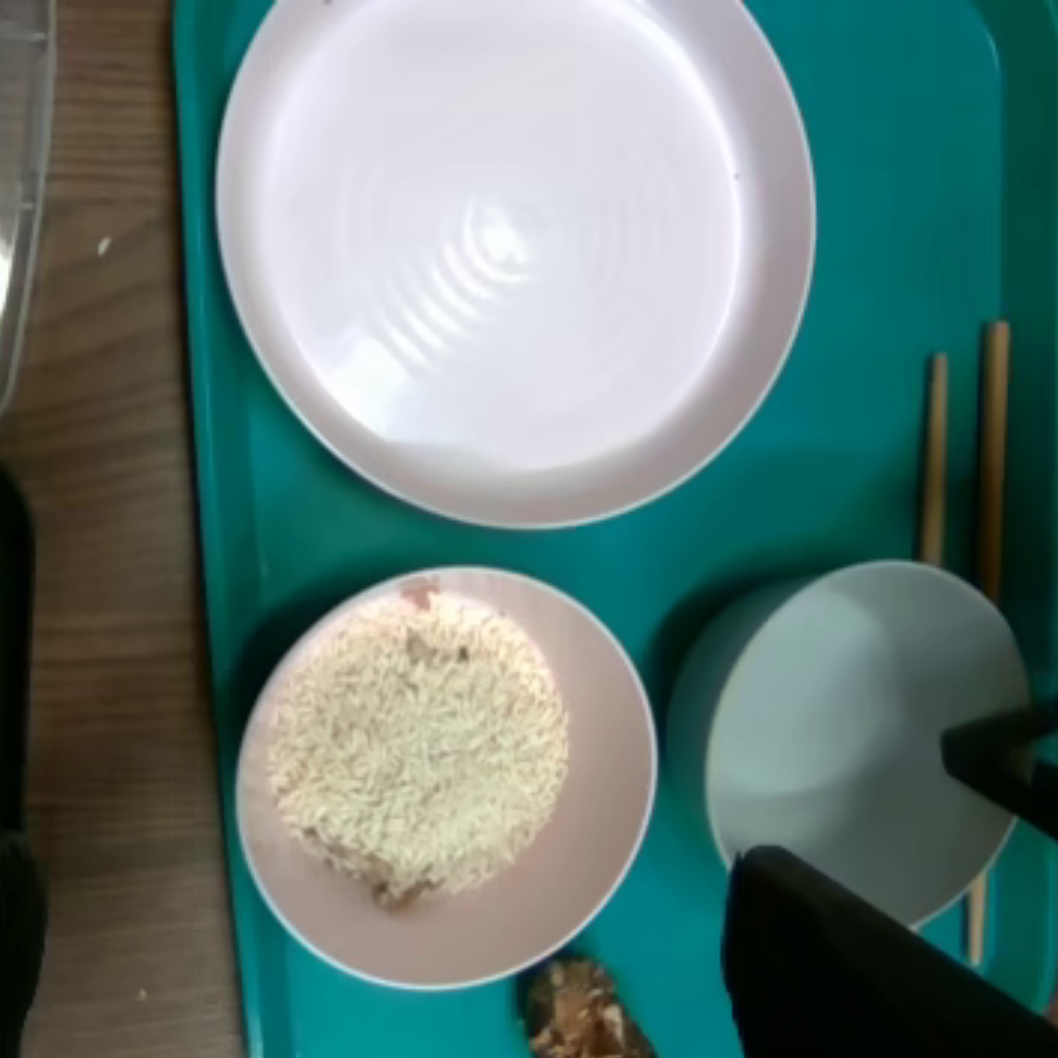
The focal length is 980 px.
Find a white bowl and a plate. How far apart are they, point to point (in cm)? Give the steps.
White bowl: at (455, 942), depth ≈ 28.8 cm
Plate: at (521, 192), depth ≈ 30.4 cm
Difference in the image plane ≈ 23.0 cm
Depth difference = 30.4 - 28.8 = 1.6 cm
Total distance = √(difference in the image plane² + depth difference²) = √(23.0² + 1.6²) = 23.1 cm
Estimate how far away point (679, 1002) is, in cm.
34.3
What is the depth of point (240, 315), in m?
0.27
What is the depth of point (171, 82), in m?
0.28
